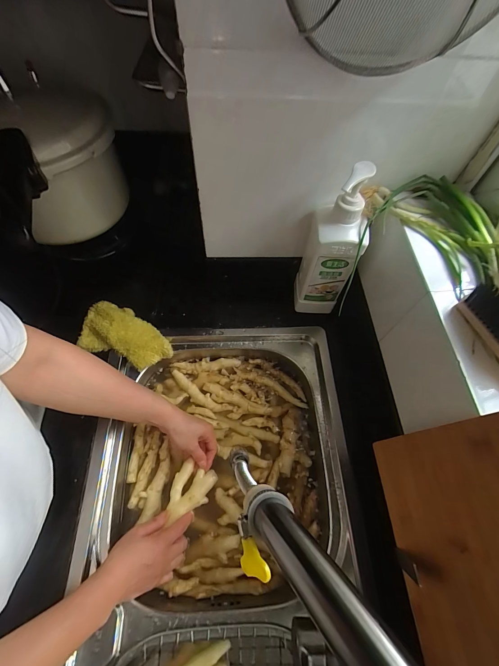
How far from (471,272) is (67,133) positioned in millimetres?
623

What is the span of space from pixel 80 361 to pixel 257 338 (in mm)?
311

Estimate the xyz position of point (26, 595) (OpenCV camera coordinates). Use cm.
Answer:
(-27.2, 31.9, 35.1)

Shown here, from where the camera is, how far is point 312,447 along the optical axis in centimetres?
53.3

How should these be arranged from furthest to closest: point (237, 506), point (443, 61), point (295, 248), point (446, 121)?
point (295, 248), point (237, 506), point (446, 121), point (443, 61)

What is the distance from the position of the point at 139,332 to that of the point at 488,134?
1.975 feet

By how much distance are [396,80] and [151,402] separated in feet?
1.661

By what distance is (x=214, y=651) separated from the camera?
15.93 inches

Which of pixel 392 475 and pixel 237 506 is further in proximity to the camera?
pixel 237 506

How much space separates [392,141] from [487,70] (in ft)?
0.351

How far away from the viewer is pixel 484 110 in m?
0.363

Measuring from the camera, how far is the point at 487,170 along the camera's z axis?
399 mm

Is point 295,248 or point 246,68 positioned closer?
point 246,68

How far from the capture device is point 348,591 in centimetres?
12.8

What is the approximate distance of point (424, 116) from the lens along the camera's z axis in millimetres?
367

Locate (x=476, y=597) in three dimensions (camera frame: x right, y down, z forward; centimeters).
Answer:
(20.5, 23.9, 26.0)

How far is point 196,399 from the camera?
56.3 centimetres

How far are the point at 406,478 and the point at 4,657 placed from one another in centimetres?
44.3

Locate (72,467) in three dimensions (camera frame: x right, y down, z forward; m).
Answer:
(-0.269, 0.205, 0.437)

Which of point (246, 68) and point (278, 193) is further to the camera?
point (278, 193)

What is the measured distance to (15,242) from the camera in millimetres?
578

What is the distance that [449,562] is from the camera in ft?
0.919

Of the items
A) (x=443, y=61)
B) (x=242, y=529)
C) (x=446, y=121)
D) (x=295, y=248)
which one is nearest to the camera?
(x=242, y=529)
